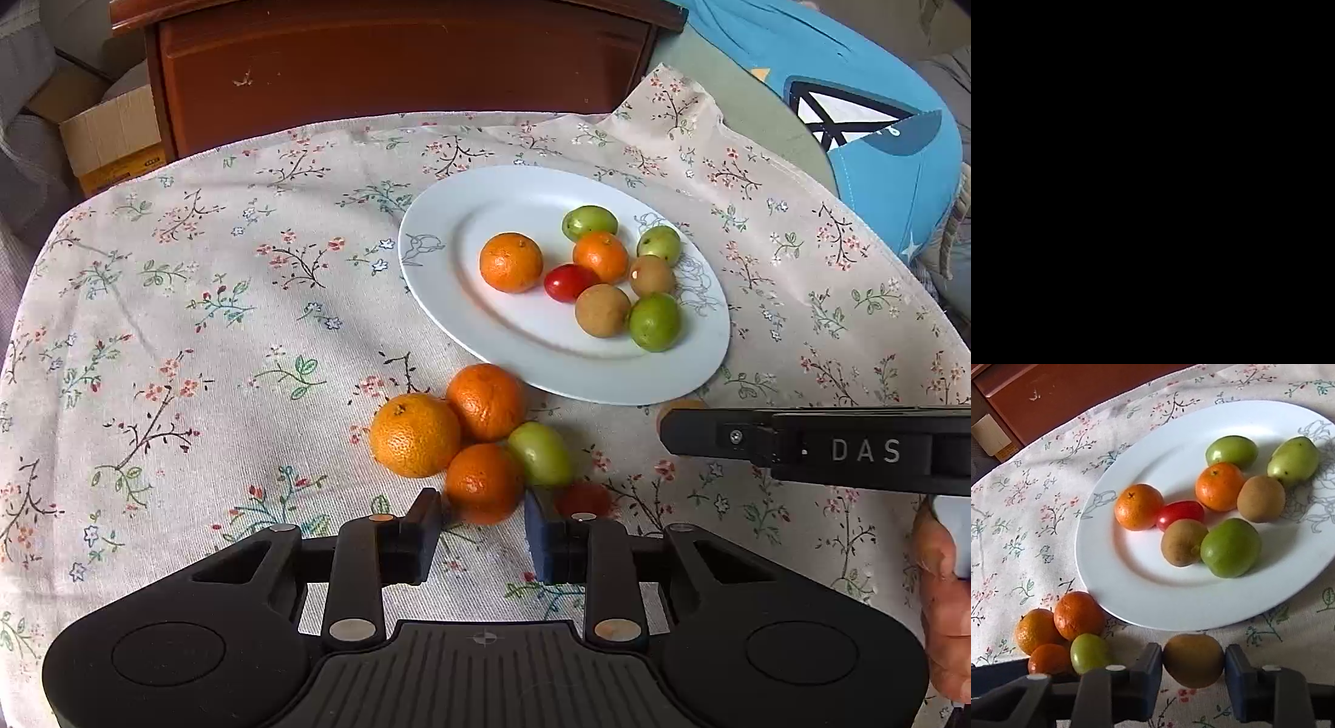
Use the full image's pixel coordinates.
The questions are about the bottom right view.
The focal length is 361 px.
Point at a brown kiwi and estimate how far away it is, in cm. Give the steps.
Pixel: (1192, 659)
Opposite edges: (1194, 634), (1194, 689)
Size in the image = 689 - 634 = 55 px
Real size ≈ 2.2 cm
Depth = focal length * real size / size in the image = 361 * 2.2 / 55 = 14.4 cm
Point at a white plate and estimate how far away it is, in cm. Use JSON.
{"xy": [1293, 590], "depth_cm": 17.1}
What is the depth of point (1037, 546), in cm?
29.9
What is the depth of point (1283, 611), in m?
0.180
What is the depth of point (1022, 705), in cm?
7.4
